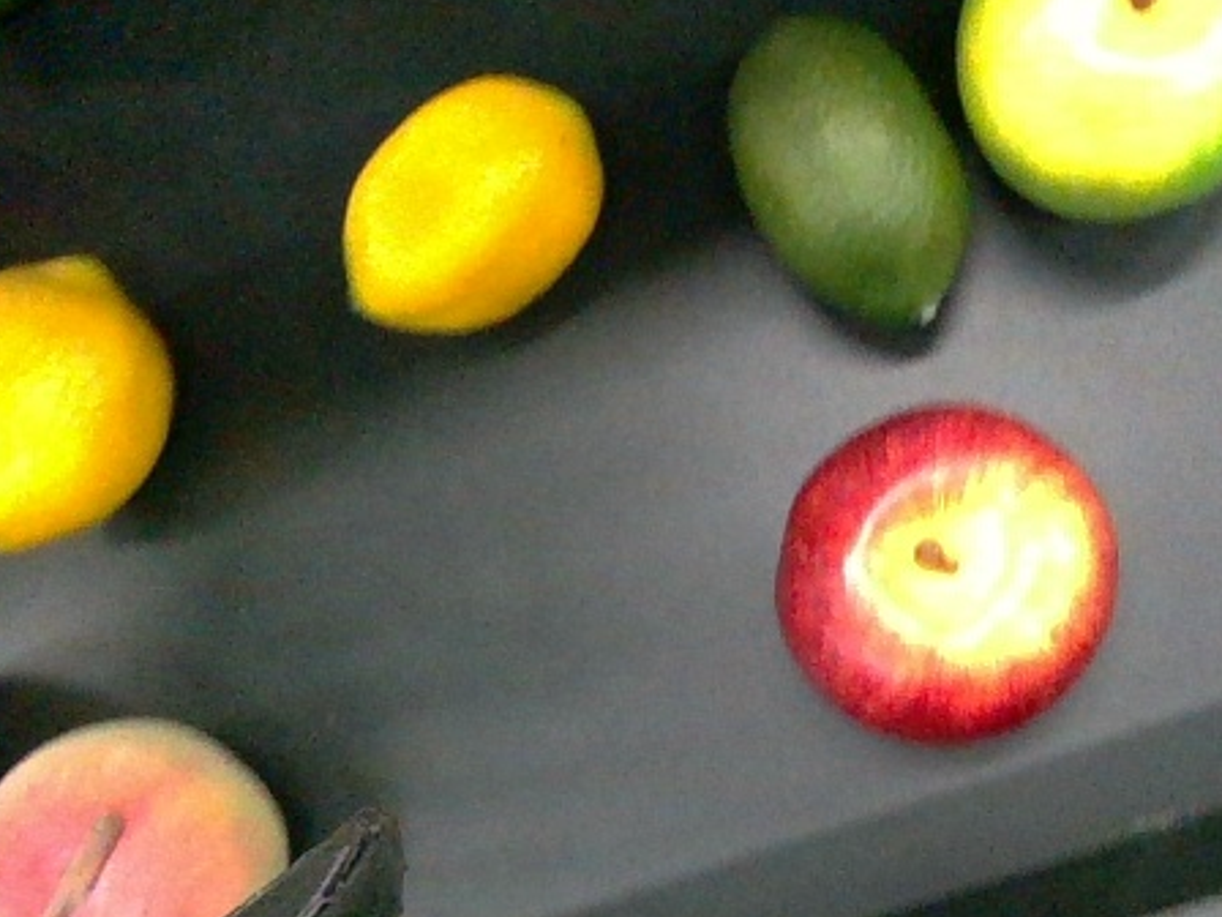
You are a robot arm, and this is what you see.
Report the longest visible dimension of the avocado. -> 87 millimetres
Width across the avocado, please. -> 55 millimetres
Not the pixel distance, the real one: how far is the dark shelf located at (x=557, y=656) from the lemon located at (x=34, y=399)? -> 169 millimetres
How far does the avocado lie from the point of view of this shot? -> 273 millimetres
